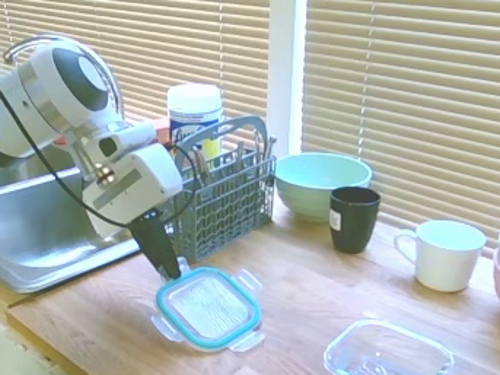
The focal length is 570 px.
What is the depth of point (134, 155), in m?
0.718
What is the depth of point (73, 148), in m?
0.767
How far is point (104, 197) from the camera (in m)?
0.823
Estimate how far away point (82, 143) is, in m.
0.756
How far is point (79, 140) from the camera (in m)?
0.757
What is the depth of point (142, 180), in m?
0.741
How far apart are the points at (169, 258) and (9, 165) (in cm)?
24.2
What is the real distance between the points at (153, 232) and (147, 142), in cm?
12.4
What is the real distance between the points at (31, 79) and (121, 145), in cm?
12.7
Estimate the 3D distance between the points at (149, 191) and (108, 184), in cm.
8.8
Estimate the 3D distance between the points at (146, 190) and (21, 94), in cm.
18.6
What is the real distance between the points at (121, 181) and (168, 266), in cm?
13.3
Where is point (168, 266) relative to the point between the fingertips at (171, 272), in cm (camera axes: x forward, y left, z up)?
-1.3, 0.3, 0.8
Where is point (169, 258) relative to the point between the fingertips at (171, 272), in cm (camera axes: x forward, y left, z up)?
-1.0, 0.1, 1.9
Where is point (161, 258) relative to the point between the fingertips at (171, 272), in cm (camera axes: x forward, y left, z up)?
-1.7, 1.3, 1.9
